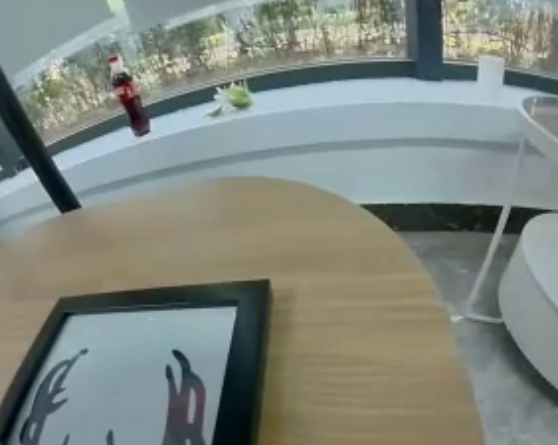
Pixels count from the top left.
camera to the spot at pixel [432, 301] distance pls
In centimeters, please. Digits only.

14.5

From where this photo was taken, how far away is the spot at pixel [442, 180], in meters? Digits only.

0.810

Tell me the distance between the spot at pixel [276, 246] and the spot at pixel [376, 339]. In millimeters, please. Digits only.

91

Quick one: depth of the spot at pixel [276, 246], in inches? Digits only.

7.8

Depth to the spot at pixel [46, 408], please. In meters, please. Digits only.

0.104

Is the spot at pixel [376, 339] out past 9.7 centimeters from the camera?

Yes.

